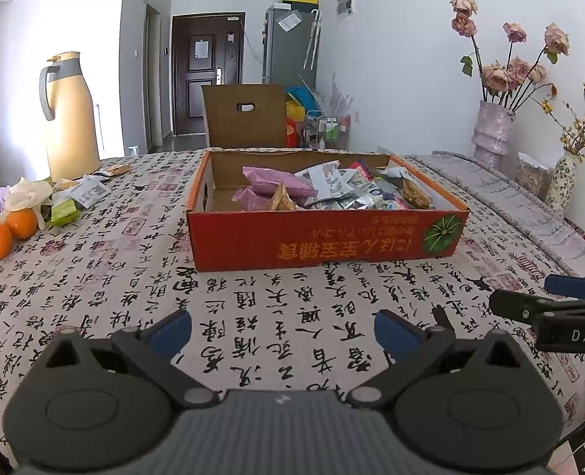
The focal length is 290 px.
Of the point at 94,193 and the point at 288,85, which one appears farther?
the point at 288,85

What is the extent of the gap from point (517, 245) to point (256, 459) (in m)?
0.52

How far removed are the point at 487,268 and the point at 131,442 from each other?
0.41 meters

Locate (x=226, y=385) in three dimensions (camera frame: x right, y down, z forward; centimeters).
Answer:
(-4.6, 10.4, 17.8)

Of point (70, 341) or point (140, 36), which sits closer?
point (70, 341)

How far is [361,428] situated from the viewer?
48mm

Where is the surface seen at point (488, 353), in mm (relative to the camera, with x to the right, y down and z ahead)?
(61, 35, 68)

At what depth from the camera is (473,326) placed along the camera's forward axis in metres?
0.23

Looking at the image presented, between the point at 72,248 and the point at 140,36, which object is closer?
the point at 72,248

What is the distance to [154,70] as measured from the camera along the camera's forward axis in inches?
122.45

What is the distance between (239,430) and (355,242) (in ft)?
0.86

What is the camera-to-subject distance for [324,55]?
2462 mm

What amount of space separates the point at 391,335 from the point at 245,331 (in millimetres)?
137

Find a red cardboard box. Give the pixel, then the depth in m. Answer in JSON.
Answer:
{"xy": [328, 240], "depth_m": 0.288}

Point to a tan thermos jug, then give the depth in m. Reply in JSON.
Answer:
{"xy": [68, 115], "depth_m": 0.444}

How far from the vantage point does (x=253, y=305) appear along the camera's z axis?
0.25 meters

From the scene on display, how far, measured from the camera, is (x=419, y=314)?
9.87 inches

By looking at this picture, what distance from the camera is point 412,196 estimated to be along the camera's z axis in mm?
351

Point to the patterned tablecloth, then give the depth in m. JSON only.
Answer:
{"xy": [97, 261], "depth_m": 0.280}

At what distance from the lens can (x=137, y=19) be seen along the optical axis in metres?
2.07
